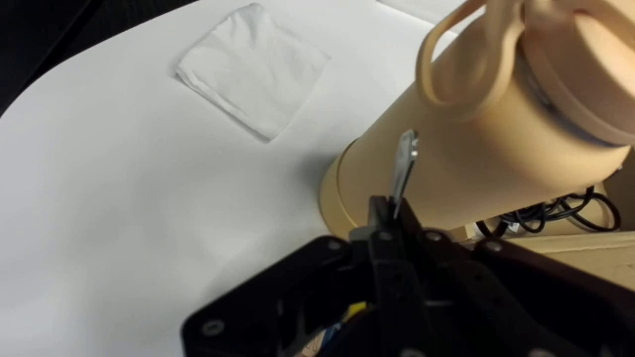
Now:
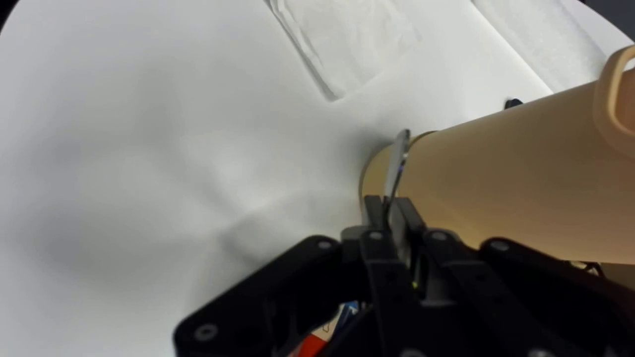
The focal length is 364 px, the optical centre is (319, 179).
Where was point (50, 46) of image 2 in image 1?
[7, 191]
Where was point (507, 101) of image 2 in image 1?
hidden
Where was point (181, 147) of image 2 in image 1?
[141, 233]
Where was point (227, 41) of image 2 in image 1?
[156, 128]
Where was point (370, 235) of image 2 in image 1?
on the gripper
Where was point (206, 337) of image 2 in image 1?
on the gripper
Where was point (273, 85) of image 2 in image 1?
[208, 149]
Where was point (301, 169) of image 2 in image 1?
[257, 212]
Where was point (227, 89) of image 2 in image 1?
[168, 169]
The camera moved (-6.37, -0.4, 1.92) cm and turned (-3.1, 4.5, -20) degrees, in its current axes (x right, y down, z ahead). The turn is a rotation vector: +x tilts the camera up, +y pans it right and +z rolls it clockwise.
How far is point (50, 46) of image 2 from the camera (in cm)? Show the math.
Match in image 1: (7, 191)
Lens distortion: small
Without the rotation = (7, 191) rotated by (3.1, -4.5, 20) degrees = (-29, 50)
Shift in x = -29 - 50 = -79 px
Pixels from centre = -29 - 319 = -348 px
Depth = (focal length * move right - pixels from centre * move ahead) / shift = (364 * (-6.37) - (-348) * 1.92) / (-79) = (-2318.68 - (-668.16)) / (-79) = -1650.52 / (-79) = 20.9 cm
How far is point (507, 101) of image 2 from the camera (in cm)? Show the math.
Match in image 1: hidden, so can't triangulate
Depth by eye ~ 40.7 cm
